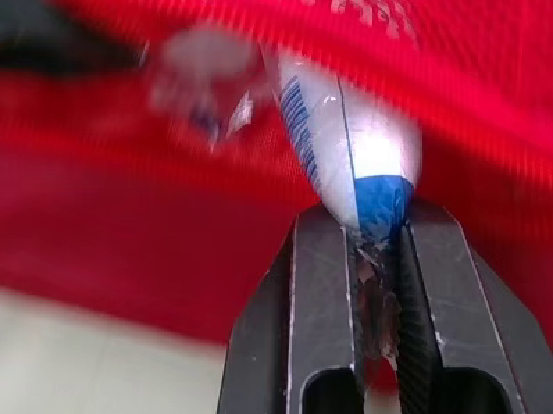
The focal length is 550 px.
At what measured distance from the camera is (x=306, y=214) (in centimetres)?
7.9

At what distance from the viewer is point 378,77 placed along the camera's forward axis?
0.082m

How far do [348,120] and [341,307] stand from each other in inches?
1.13

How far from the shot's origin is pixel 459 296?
0.066 m

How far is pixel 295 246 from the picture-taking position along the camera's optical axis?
0.242ft

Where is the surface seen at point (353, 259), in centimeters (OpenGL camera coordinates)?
(1.0, -0.7, -7.2)

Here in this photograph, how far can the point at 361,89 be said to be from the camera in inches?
3.24

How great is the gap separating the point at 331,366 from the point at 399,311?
0.065 ft

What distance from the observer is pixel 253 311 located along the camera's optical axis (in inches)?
2.63

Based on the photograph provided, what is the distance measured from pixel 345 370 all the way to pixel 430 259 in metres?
0.020

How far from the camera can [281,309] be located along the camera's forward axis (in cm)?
6.7

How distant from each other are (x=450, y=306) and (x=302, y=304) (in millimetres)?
18

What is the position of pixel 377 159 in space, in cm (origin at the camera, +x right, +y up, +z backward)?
(1.5, 0.7, -7.8)

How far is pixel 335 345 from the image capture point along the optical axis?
0.061 meters

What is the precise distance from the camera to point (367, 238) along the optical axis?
77mm

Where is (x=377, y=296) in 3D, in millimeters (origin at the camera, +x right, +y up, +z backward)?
(15, -13, -78)
